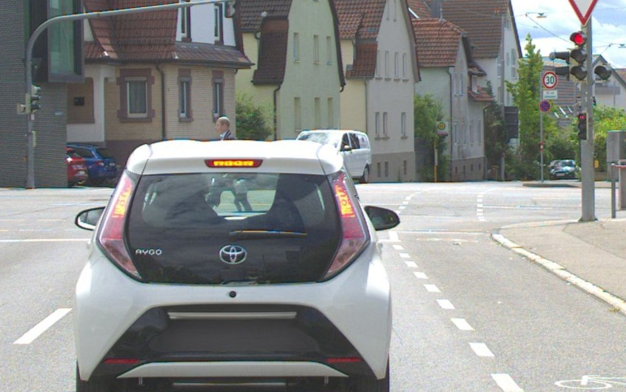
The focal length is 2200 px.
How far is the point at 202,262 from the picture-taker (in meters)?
10.6

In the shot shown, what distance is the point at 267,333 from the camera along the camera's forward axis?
10.7 metres

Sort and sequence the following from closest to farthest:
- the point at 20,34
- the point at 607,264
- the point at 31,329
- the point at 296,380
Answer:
the point at 296,380 → the point at 31,329 → the point at 607,264 → the point at 20,34

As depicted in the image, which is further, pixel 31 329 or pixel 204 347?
pixel 31 329

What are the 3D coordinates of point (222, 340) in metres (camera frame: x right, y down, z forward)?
(-0.44, 0.70, 10.75)

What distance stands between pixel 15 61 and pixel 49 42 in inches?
77.8

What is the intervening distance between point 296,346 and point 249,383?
29cm

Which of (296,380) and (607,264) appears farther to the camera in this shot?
(607,264)

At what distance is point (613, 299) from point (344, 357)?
10.6 metres

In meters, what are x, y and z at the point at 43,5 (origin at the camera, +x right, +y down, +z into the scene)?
(-8.79, -6.16, 72.01)

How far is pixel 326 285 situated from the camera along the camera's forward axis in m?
10.7

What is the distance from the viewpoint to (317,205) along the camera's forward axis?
10.8 m

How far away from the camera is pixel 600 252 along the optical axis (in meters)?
28.2

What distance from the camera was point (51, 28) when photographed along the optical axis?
7291 centimetres

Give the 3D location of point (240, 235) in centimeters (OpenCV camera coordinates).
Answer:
(-35, 19, 1075)

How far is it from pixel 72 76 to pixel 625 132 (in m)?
18.3

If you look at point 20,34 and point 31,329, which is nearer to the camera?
point 31,329

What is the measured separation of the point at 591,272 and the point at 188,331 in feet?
48.7

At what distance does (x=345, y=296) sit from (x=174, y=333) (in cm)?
84

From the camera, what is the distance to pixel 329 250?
1071 cm

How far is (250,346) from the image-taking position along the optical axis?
10.6 meters

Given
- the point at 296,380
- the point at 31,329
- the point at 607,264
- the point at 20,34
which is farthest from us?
the point at 20,34

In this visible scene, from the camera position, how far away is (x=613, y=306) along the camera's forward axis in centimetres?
2015
